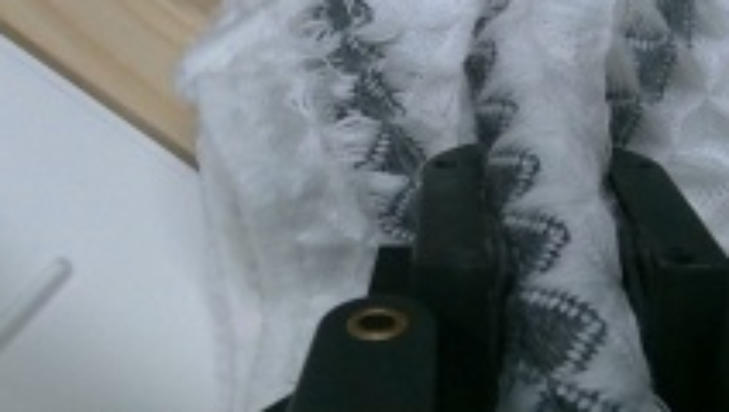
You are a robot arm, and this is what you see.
### Is the cloth near [551, 90] nearer than 20 cm to the camera or not? Answer yes or no.
yes

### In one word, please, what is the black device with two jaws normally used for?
Grasping

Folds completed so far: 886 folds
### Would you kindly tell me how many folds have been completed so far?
886 folds

### Which has the larger depth value, the point at [696, 73] or the point at [139, 97]?
the point at [139, 97]

### Tell me the distance between the cloth near [551, 90] and the point at [696, 73].
2.9 cm

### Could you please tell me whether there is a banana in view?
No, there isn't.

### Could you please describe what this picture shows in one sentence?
A black gripper is around a fold of white fabric with a dark pattern, with a white surface and some light wood visible to the left.

